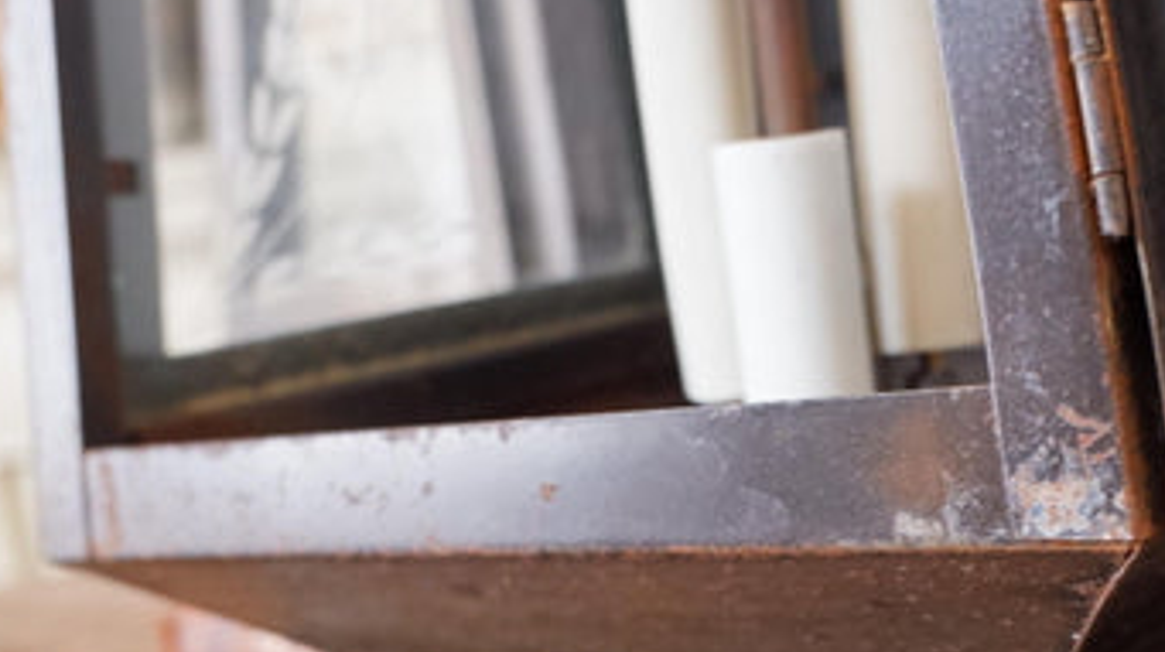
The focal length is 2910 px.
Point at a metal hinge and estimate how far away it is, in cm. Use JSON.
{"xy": [1098, 117], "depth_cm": 45.3}
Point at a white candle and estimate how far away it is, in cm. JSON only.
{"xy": [794, 267], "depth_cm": 54.4}
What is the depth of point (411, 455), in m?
0.542
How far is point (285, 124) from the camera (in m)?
0.718
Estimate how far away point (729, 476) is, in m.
0.502
